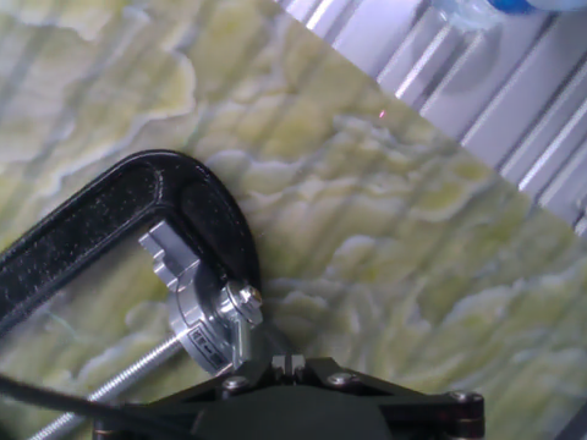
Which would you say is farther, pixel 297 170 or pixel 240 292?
pixel 297 170

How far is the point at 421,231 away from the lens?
412mm

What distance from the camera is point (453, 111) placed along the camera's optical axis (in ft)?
1.290

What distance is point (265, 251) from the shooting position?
41.0 centimetres

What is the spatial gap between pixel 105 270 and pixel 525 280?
318 millimetres

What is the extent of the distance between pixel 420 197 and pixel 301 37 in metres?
0.142

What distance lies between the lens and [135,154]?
378mm

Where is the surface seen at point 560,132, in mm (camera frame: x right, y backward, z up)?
(195, -403, 64)

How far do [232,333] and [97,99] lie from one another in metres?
0.182

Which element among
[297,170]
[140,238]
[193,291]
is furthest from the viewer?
[297,170]

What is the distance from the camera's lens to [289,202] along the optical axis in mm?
401

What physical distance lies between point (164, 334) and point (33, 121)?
0.177 m

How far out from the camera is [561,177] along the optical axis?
411 mm

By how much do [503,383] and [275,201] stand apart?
0.793 ft

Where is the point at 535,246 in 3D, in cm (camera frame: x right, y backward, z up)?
(18.4, -42.2, -2.0)

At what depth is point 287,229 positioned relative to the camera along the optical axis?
0.406 meters

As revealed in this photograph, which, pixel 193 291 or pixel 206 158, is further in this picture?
pixel 206 158

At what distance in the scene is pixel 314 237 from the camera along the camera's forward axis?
40.9cm

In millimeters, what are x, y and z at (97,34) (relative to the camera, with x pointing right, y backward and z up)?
(-129, -365, 122)

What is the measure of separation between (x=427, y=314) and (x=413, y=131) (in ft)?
0.472

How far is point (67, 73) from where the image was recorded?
0.370 metres

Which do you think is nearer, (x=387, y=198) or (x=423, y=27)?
(x=423, y=27)

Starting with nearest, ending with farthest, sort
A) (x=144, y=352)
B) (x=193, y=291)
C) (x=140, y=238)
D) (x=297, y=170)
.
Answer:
(x=193, y=291) → (x=140, y=238) → (x=297, y=170) → (x=144, y=352)
